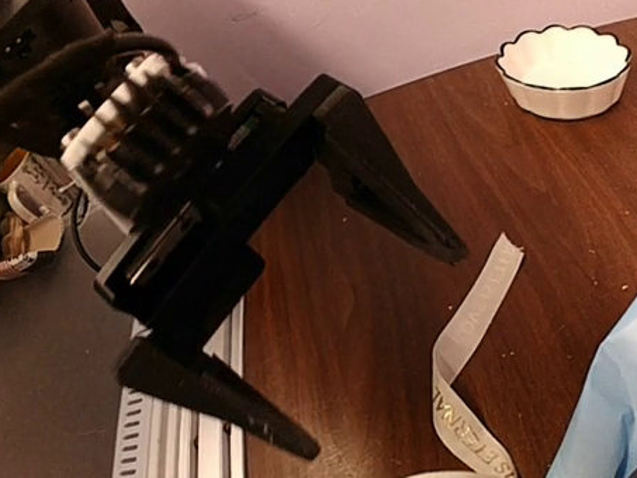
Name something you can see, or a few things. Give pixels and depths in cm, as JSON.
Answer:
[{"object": "bowl", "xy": [564, 68], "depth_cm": 45.1}]

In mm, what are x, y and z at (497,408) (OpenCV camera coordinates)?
(108, 104, 265)

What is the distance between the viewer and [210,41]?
1.861 ft

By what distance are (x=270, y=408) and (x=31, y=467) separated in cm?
36.3

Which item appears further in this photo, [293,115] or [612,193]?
[612,193]

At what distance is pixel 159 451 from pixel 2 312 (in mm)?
429

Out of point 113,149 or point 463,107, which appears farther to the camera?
point 463,107

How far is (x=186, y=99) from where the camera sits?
0.097 metres

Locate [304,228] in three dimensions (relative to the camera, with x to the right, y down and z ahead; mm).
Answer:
(-13, -10, 447)

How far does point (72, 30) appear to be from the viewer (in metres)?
0.151

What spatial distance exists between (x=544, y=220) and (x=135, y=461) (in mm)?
380

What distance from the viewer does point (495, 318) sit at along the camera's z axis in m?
0.307

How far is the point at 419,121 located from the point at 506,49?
0.125 meters

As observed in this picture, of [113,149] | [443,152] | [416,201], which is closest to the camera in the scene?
[113,149]

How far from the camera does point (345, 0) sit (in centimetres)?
54.3

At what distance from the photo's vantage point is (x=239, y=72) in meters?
0.598

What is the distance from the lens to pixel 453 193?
40.3cm

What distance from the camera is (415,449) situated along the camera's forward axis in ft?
0.885
